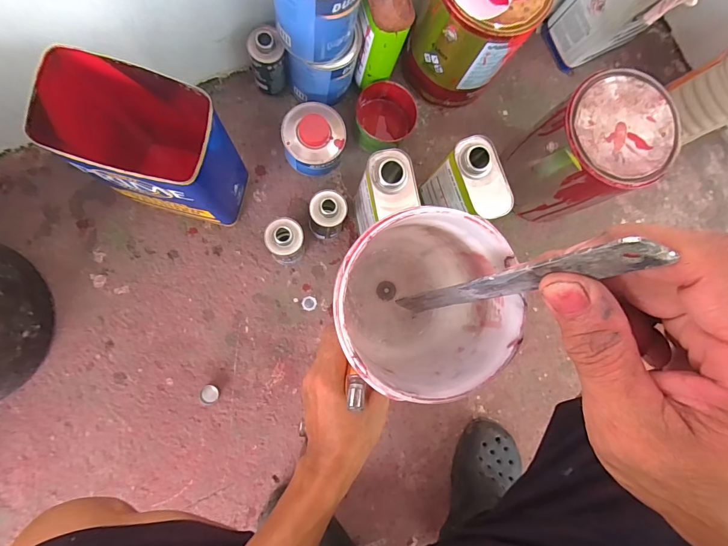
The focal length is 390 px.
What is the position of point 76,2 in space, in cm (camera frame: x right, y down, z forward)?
(-33.4, -31.4, 45.0)

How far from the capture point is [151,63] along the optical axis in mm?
552

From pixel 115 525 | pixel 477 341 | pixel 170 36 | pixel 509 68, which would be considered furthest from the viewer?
pixel 509 68

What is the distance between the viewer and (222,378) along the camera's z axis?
617mm

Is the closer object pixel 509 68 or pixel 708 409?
pixel 708 409

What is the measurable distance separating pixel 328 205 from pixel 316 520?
377mm

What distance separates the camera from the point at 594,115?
20.52 inches

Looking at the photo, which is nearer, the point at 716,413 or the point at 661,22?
the point at 716,413

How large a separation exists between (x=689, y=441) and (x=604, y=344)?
4.0 centimetres

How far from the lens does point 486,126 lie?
0.721 meters

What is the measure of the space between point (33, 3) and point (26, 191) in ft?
0.939

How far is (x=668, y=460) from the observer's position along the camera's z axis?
5.40 inches

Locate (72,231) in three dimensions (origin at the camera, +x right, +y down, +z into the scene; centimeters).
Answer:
(-45.8, -6.5, 60.9)

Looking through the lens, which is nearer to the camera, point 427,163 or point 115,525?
point 115,525

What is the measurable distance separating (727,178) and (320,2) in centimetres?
85.7

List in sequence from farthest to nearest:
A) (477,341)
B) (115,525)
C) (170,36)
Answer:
(170,36) > (115,525) > (477,341)

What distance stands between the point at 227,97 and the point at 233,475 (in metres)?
0.619

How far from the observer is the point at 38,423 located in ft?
1.870

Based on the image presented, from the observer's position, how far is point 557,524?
0.378 meters

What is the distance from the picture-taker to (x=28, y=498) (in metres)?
0.567

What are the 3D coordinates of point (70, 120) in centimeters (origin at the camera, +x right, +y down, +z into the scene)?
(-33.8, -17.6, 44.7)

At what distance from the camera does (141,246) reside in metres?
0.622
